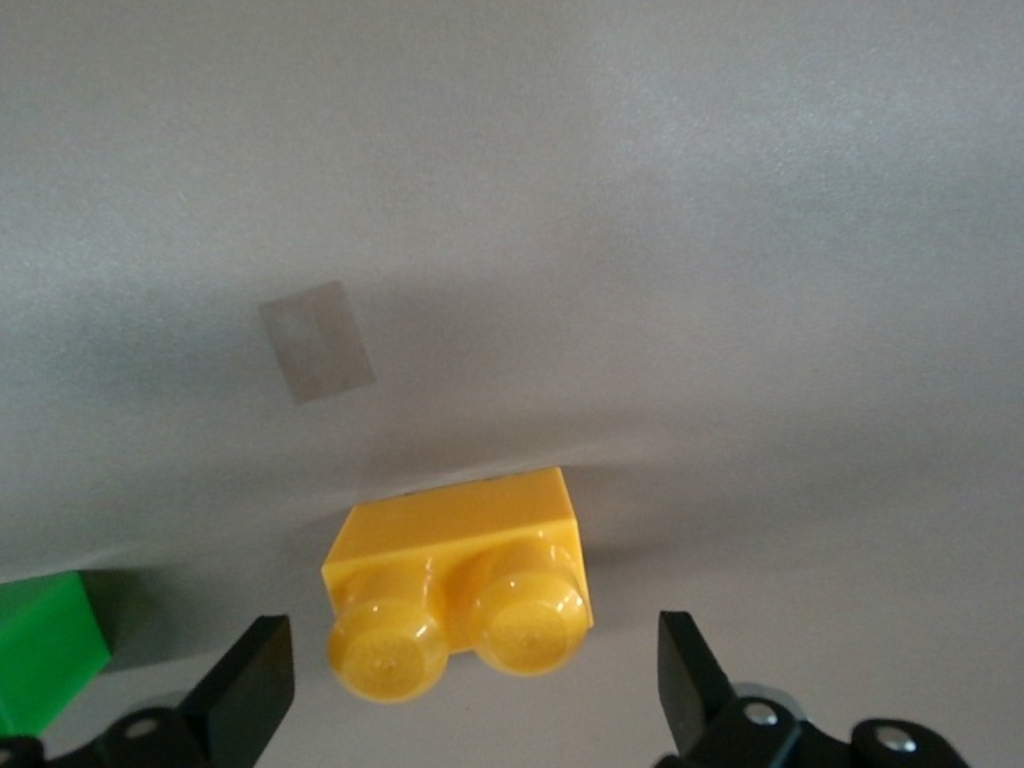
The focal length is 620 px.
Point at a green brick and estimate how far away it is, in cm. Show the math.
Location: (47, 648)
Opposite edges: (55, 575), (55, 719)
Apparent span = 719 − 575 = 144 px
Actual span ≈ 4.0 cm
Distance = focal length × actual span ÷ apparent span = 620 × 4.0 ÷ 144 = 17.2 cm
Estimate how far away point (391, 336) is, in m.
0.176
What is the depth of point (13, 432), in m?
0.177
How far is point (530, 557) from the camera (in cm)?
15.3
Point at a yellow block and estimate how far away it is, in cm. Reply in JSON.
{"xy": [460, 588], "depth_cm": 15.9}
